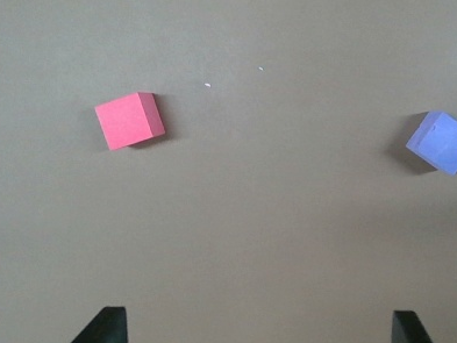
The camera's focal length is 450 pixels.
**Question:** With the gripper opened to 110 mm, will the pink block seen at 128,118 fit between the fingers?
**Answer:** Yes

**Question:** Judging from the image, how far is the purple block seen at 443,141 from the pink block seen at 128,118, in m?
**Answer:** Approximately 0.403 m

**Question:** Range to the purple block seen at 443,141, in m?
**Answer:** Approximately 0.569 m

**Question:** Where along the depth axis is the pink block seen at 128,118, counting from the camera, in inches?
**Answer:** Approximately 22.7 in

